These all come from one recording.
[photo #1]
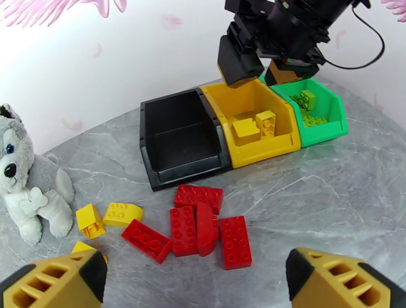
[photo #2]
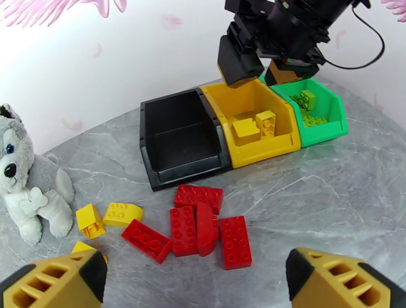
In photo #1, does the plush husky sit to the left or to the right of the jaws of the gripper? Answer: left
